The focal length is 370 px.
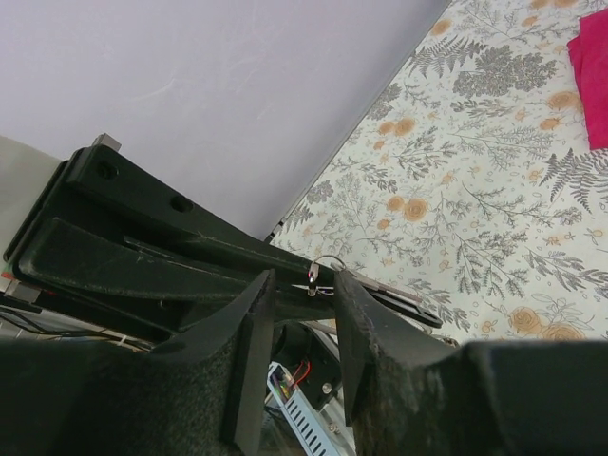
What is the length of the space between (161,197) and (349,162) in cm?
58.6

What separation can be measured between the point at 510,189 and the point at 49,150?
2.225ft

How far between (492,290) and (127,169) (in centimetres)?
42.9

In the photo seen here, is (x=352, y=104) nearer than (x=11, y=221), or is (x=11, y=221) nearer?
(x=11, y=221)

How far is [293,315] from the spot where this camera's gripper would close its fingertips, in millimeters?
30

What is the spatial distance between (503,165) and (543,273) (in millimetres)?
166

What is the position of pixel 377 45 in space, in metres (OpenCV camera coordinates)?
(0.148, -0.394, 0.777)

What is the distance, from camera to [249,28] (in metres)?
0.640

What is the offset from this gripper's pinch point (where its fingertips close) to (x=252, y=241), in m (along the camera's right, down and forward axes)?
(-0.024, -0.014, 0.018)

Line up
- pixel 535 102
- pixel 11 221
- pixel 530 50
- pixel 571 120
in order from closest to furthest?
1. pixel 11 221
2. pixel 571 120
3. pixel 535 102
4. pixel 530 50

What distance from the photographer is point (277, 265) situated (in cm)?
16.6

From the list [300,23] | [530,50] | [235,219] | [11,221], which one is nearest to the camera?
[11,221]

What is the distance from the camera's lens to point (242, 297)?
0.369 ft

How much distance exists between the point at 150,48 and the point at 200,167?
0.695 feet

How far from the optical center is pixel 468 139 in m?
0.566

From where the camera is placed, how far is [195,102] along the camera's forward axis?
64.7cm

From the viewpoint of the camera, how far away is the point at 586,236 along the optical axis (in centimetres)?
40.9

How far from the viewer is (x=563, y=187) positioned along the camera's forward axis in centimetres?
44.7

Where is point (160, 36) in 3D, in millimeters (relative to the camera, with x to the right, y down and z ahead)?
(-231, -308, 578)

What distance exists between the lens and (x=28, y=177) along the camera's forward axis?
15.2 centimetres

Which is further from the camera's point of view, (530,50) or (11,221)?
(530,50)

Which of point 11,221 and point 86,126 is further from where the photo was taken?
point 86,126

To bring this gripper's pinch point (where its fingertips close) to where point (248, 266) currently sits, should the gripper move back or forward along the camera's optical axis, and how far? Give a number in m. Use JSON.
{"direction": "forward", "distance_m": 0.023}

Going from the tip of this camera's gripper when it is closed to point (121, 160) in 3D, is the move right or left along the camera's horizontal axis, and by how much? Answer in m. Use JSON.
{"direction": "left", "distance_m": 0.078}

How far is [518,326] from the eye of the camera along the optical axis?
0.413m

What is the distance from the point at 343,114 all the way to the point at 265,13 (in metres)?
0.257

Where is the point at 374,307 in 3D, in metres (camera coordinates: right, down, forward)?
(0.019, 0.021, 0.103)
